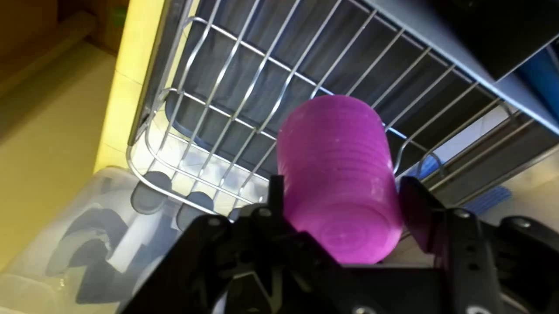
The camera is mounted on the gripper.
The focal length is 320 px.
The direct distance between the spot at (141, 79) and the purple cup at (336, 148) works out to 33 cm.
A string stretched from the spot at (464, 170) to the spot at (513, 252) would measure 26 cm.
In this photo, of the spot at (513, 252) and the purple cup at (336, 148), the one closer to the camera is the spot at (513, 252).
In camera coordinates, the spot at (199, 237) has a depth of 11 cm.
